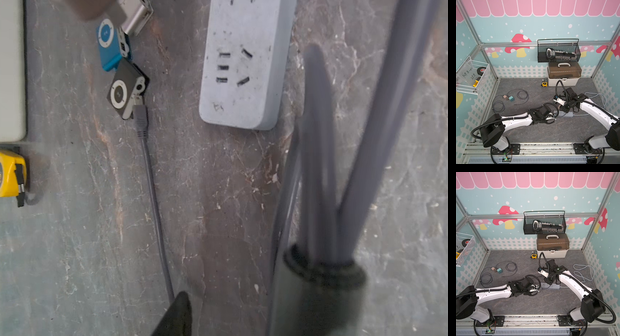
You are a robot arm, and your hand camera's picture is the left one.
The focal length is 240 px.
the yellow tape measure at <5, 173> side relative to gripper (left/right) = left
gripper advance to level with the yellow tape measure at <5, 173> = 21.1 centimeters
